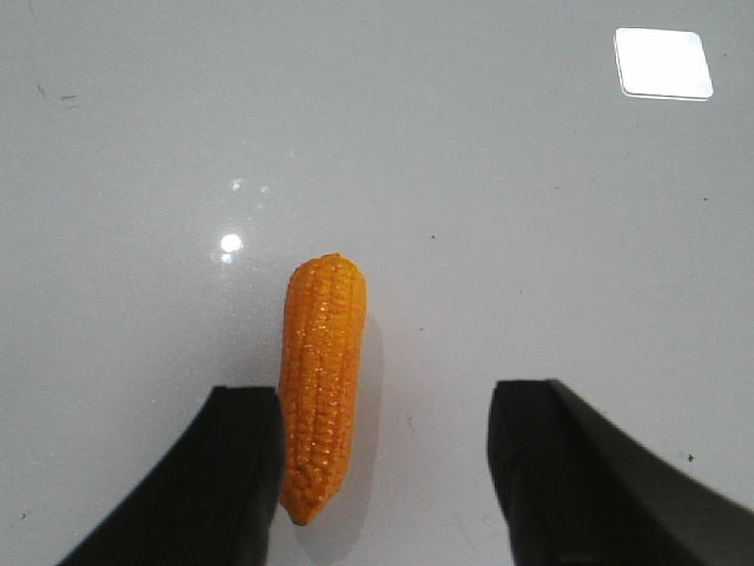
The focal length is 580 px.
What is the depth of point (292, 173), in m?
0.394
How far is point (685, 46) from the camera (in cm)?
45.9
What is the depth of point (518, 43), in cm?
45.7
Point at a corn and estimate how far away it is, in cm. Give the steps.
Pixel: (325, 301)
Endpoints: (306, 524), (330, 255)
Size in pixels = √((330 − 306)² + (524 − 255)²) = 270 px
Real size ≈ 13.4 cm
Depth = focal length × real size / size in pixels = 580 × 13.4 / 270 = 28.8 cm
